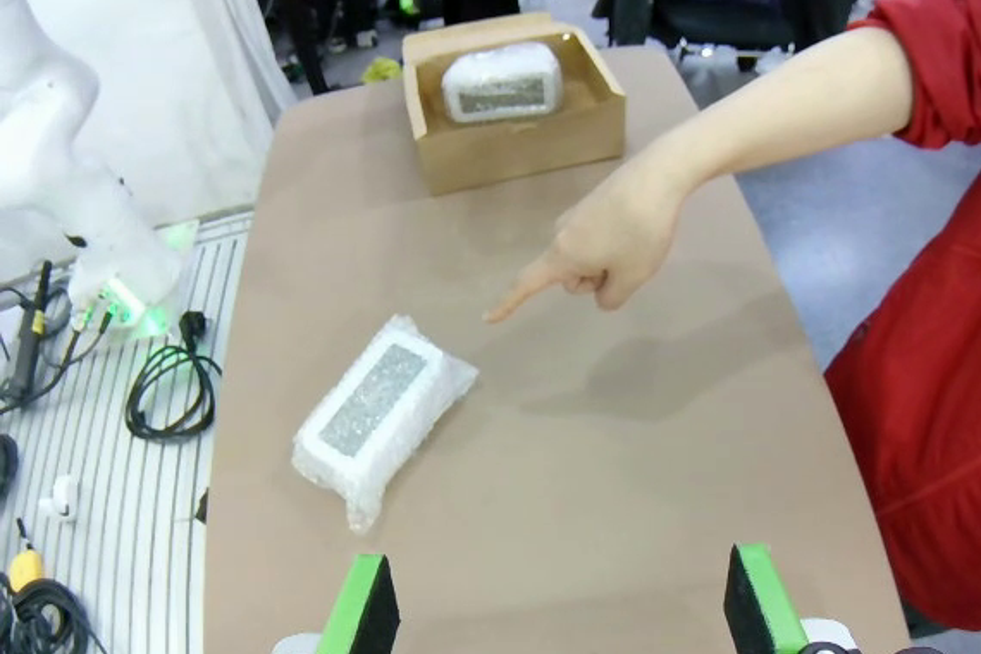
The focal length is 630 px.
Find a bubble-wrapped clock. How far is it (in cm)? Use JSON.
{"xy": [377, 415], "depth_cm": 50.3}
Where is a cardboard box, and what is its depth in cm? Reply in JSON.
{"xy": [515, 138], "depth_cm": 67.1}
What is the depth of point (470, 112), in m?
0.752
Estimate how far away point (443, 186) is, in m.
0.704
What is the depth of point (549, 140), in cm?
68.1
